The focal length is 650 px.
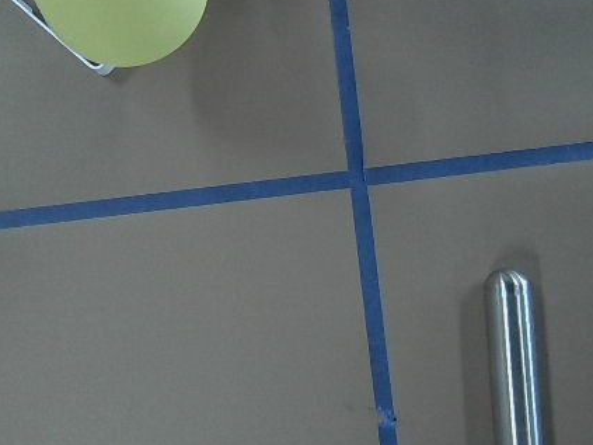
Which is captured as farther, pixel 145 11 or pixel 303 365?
pixel 303 365

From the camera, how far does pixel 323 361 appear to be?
1.195 ft

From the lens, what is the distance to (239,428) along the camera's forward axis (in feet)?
1.195

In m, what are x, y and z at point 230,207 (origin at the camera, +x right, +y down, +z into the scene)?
(-0.037, -0.009, 0.366)

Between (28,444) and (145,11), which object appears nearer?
(145,11)

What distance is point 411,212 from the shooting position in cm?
36.5

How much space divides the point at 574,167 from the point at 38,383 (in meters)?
0.324

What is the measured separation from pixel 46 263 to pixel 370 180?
7.42 inches

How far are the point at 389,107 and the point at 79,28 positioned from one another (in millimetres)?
175

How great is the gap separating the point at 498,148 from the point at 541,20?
0.244ft

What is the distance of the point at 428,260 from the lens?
1.195 ft

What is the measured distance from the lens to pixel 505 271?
0.353 meters

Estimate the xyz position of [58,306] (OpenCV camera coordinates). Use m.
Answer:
(-0.135, 0.048, 0.366)

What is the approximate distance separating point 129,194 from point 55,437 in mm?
144

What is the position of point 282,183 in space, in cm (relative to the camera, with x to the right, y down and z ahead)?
(-0.8, -2.2, 36.6)

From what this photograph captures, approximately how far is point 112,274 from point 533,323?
23.3 cm

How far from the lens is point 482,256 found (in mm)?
364

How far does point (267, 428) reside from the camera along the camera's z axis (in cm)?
36.4

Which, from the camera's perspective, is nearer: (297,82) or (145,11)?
(145,11)

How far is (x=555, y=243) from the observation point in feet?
1.193

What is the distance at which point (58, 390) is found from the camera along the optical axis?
1.200 ft
